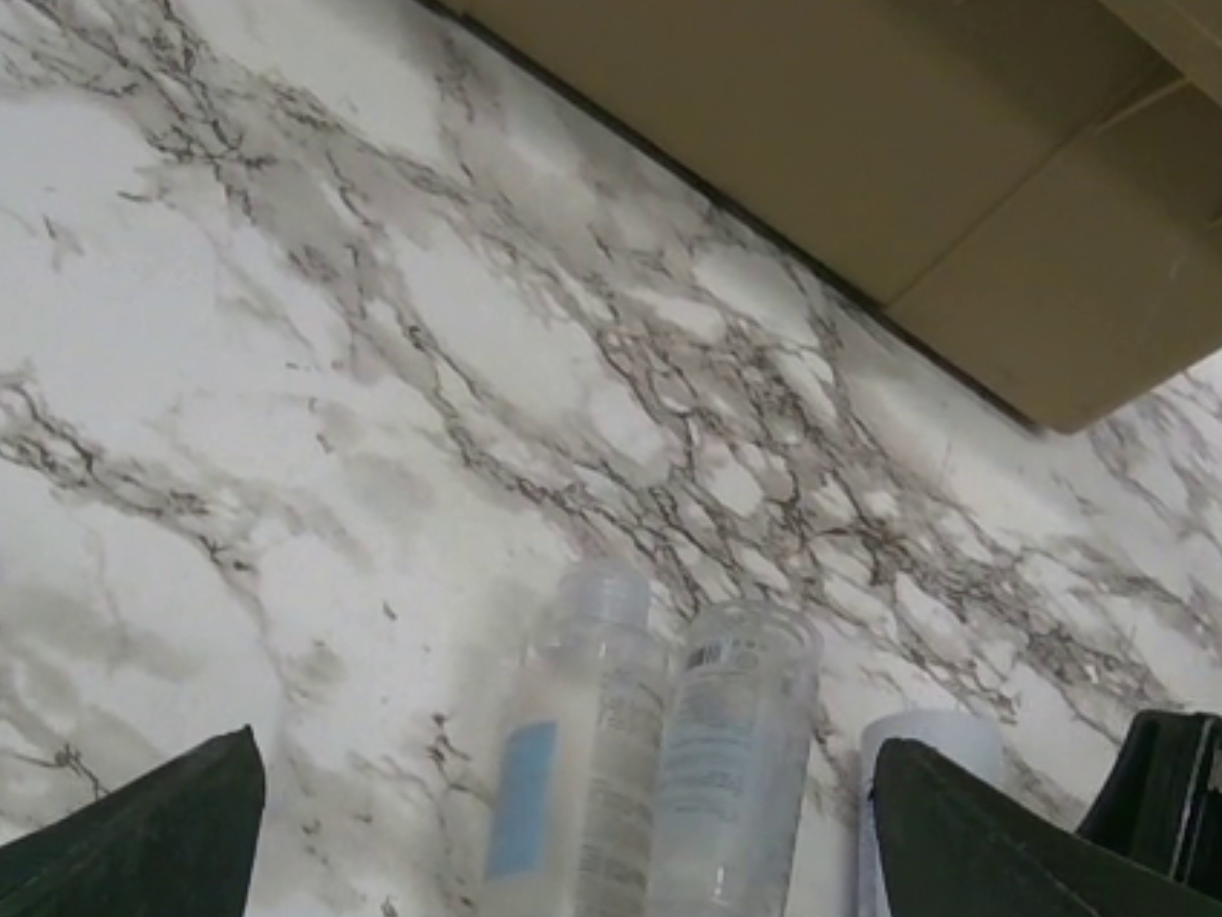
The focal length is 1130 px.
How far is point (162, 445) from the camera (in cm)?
30.2
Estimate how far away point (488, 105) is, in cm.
41.6
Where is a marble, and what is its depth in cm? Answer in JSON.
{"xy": [183, 341], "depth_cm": 31.7}
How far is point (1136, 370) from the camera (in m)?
0.45
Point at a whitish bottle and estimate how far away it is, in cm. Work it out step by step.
Pixel: (572, 817)
Endpoints: (502, 770), (650, 792)
Size in pixels = sqrt((650 - 502)^2 + (792 - 770)^2) = 150 px
True size: about 3.8 cm
Depth = focal length * true size / size in pixels = 1130 * 3.8 / 150 = 28.6 cm
